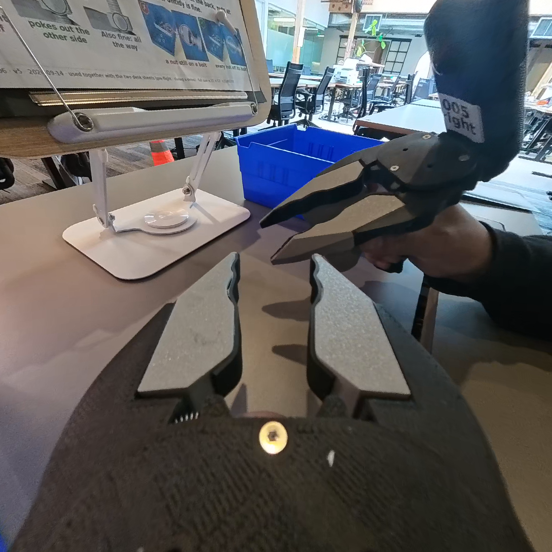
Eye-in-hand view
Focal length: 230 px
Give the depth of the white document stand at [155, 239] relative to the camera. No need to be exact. 32 centimeters
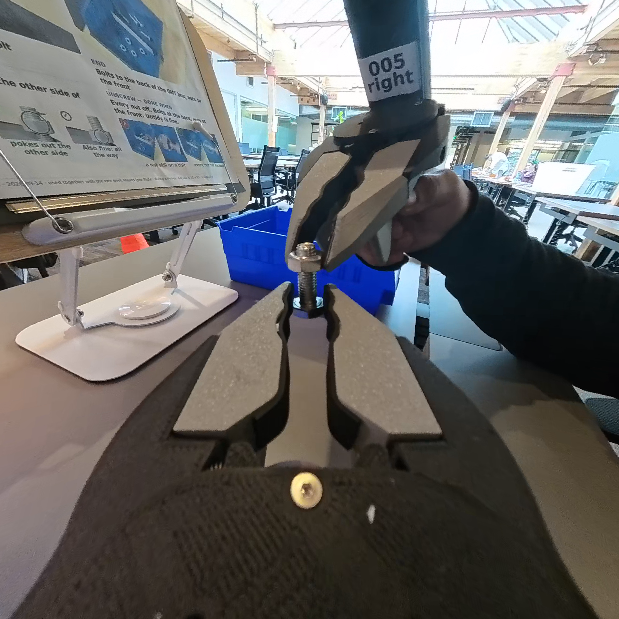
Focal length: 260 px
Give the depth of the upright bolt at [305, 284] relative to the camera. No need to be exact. 13 centimeters
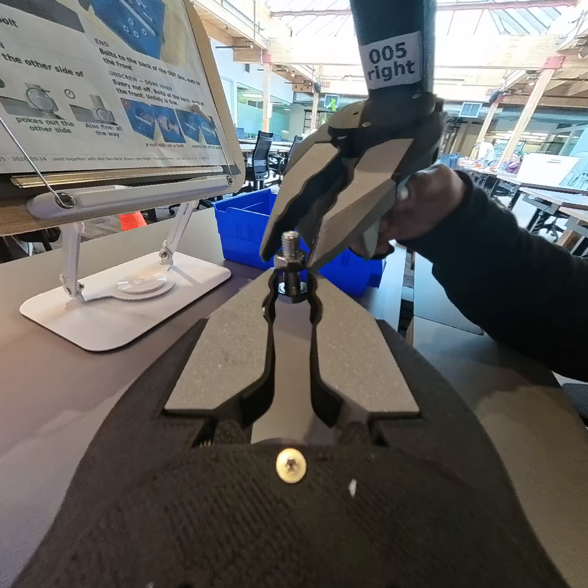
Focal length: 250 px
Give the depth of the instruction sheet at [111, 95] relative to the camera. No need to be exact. 23 centimeters
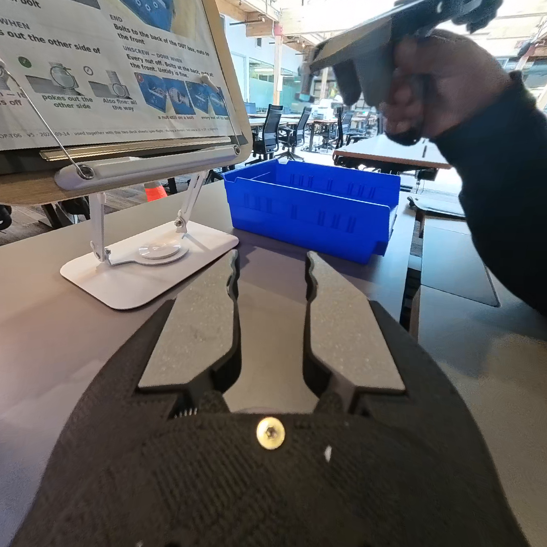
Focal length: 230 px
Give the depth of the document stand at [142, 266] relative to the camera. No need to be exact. 34 centimeters
